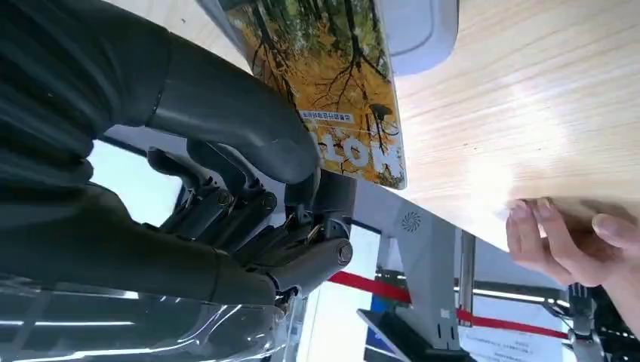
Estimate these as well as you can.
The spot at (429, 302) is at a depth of 122.7 cm.
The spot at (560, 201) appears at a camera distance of 30.1 cm.
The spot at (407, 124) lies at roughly 22.0 cm from the camera.
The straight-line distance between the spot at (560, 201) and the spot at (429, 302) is 104.0 cm.
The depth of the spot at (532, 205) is 31.2 cm.
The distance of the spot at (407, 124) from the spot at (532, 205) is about 18.3 cm.
